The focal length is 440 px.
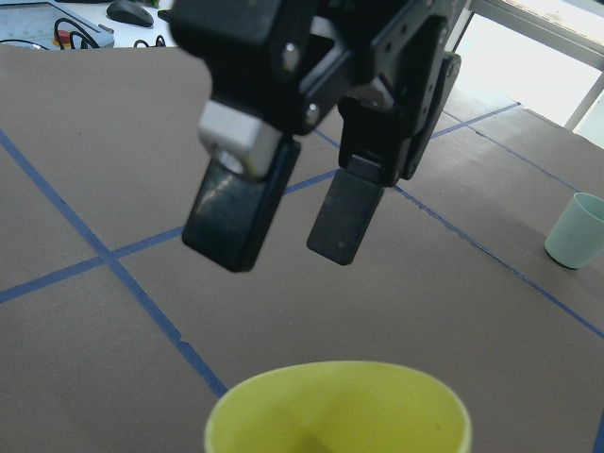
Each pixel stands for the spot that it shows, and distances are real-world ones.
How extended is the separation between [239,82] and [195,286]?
1.007 feet

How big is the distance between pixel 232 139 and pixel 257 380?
0.089 m

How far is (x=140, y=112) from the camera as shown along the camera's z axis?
22.49 inches

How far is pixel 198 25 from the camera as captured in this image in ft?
0.298

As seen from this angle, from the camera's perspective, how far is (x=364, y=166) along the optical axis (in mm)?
191

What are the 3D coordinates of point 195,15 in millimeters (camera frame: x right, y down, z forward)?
(-22, -45, 92)

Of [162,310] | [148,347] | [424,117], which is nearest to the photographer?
[424,117]

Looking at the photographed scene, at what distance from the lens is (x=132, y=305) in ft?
1.143

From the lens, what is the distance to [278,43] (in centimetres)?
9.0

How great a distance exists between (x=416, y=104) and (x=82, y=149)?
42.3cm

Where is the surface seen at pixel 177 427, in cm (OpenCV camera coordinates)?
(-8.1, 13.1, 28.7)

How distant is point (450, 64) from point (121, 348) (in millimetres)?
283

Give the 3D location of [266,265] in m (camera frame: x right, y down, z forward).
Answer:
(-0.035, 0.037, 0.428)

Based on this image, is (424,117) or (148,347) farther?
(148,347)

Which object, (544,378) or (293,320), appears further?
(544,378)

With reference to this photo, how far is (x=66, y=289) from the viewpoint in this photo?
34.1 cm

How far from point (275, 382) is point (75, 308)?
0.240 m

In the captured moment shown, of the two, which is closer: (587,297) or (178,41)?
(178,41)

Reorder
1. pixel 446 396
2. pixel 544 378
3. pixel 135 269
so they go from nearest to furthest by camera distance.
pixel 446 396
pixel 135 269
pixel 544 378

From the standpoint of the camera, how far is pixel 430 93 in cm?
17.1

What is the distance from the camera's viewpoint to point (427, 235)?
1.828 ft

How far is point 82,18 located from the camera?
2.999 feet

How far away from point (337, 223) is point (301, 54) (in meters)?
0.106
